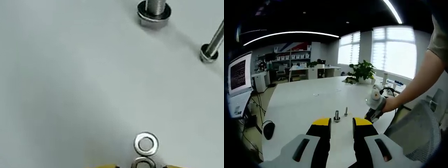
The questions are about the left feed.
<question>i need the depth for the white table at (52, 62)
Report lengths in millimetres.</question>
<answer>170 mm.</answer>
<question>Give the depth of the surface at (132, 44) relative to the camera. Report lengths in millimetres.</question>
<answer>166 mm.</answer>
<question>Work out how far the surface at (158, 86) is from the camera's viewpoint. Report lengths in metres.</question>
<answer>0.14 m.</answer>
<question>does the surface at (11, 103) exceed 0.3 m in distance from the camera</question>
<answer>No.</answer>
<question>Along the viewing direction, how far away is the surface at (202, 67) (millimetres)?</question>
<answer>147 mm.</answer>
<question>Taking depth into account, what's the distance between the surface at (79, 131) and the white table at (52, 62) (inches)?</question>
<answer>3 in.</answer>
